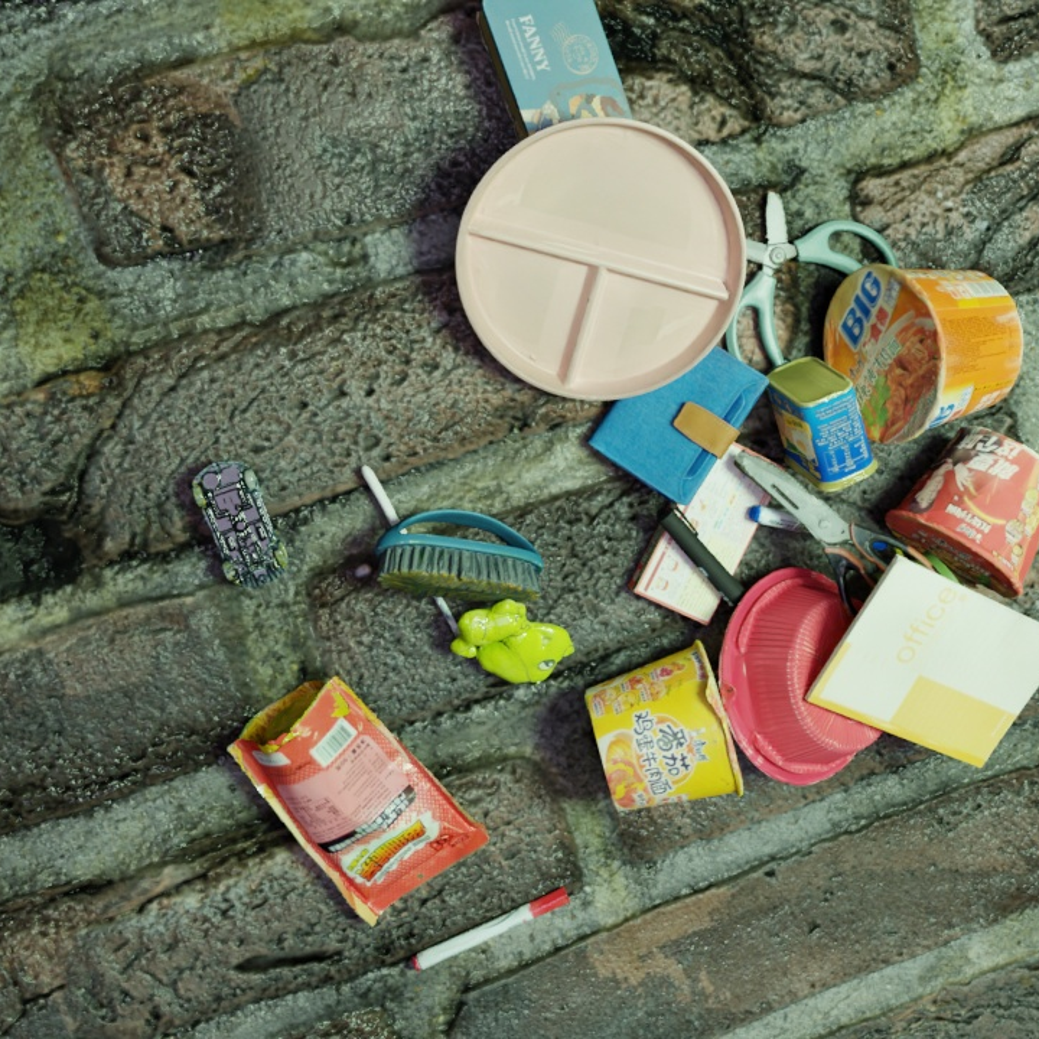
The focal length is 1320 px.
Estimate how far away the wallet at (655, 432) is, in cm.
112.1
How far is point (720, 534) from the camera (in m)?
1.151
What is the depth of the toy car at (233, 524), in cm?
105.3
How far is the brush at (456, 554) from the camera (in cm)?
109.1
